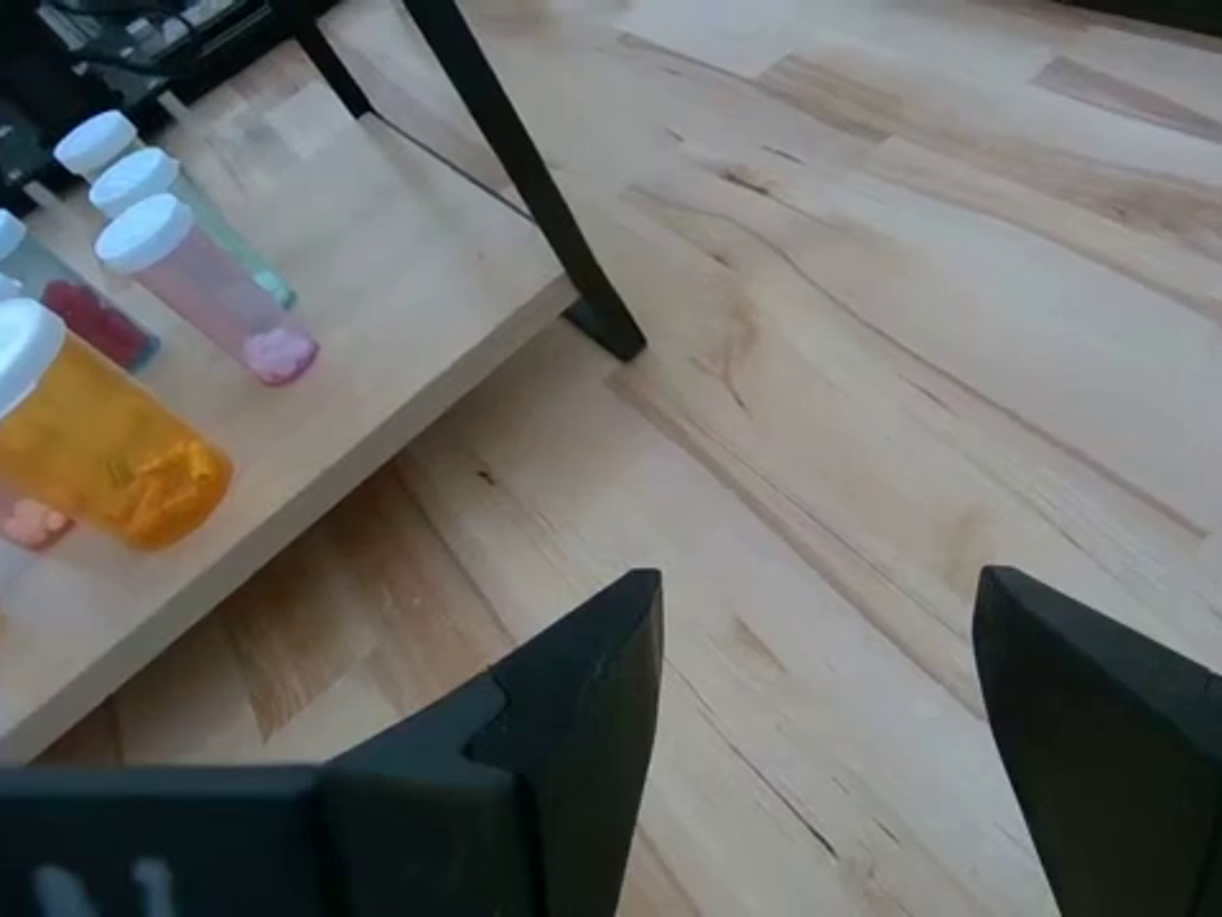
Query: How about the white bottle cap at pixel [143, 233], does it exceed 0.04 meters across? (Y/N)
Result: N
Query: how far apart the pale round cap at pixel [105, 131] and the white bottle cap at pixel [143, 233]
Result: ~0.096 meters
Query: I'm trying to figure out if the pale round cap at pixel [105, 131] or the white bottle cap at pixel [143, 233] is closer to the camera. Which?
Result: It's the white bottle cap.
